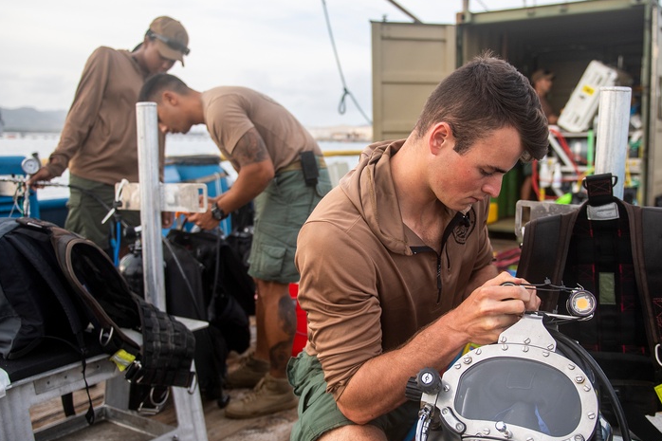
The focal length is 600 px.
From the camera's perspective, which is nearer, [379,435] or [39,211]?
[379,435]

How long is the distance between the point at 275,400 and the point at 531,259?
166cm

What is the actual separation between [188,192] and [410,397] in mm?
1371

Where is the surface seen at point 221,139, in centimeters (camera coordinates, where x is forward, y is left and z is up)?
(285, 51, 38)

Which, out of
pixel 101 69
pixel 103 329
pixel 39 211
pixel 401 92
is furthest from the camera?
pixel 401 92

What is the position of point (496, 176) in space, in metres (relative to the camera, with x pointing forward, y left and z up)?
(1.47, -0.42, 0.11)

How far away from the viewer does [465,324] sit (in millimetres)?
1232

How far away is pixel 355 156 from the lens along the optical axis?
7012 millimetres

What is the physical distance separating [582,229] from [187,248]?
2.15 m

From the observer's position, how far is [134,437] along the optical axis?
2406mm

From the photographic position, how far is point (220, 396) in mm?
2910

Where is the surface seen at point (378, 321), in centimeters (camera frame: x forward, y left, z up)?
(144, -12, -25)

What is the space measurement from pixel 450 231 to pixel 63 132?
2493 mm

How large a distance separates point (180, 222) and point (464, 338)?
2.33 meters

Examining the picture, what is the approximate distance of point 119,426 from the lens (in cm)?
250

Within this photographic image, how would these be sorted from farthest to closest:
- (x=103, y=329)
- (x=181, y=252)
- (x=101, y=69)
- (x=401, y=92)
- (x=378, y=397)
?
(x=401, y=92), (x=101, y=69), (x=181, y=252), (x=103, y=329), (x=378, y=397)

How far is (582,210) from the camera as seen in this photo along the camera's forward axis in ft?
5.02

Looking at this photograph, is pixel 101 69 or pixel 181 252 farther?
pixel 101 69

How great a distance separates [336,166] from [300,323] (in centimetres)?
387

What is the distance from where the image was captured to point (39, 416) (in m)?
2.83

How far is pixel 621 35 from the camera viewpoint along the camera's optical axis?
22.4 feet

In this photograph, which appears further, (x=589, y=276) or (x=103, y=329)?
(x=103, y=329)

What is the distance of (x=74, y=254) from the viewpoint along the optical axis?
2.04 metres
